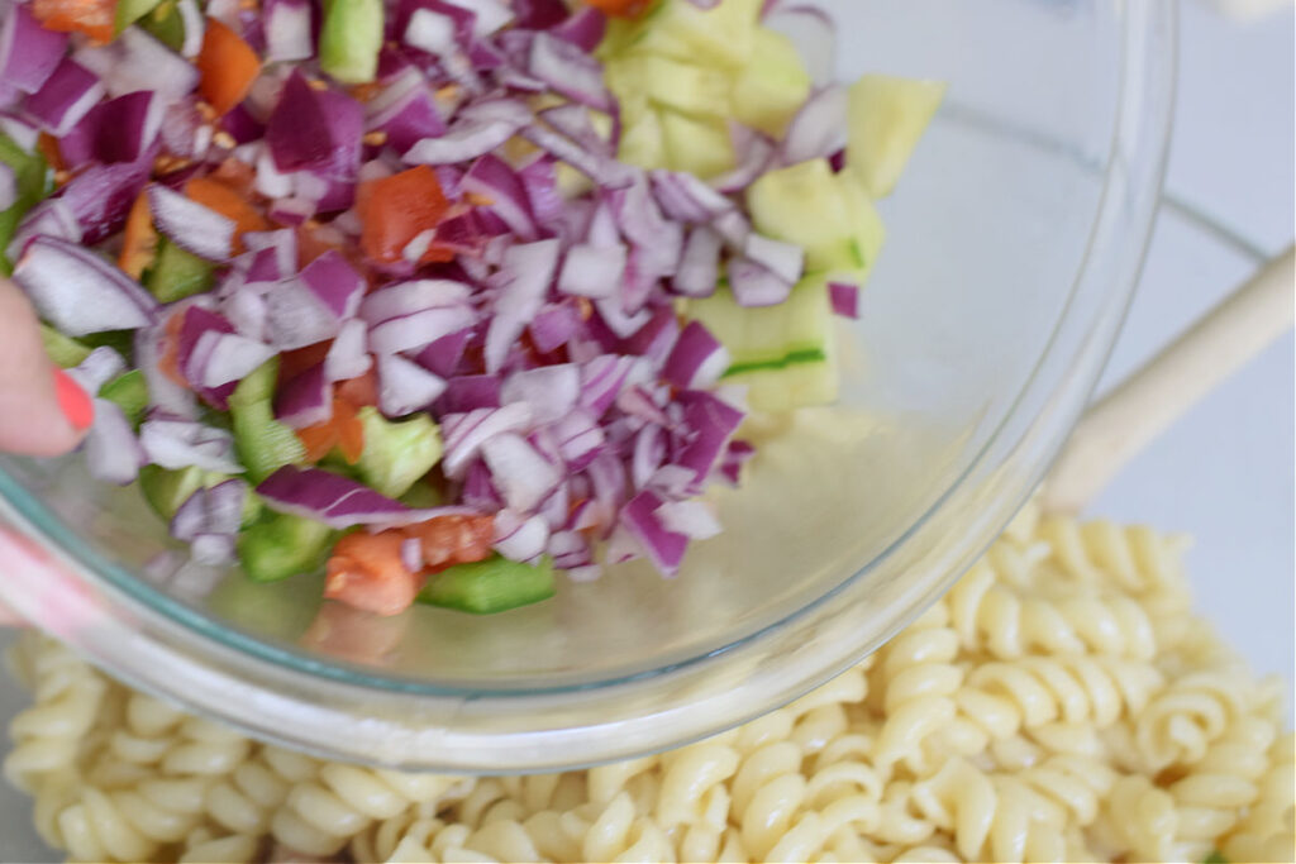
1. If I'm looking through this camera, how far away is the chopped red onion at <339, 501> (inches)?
10.3 in
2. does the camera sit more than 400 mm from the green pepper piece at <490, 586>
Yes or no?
no
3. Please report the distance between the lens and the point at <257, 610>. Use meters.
0.265 m
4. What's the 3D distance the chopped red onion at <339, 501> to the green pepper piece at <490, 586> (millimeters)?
27 mm
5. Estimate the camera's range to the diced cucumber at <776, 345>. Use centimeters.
30.2 cm
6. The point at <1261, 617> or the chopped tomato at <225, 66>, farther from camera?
the point at <1261, 617>
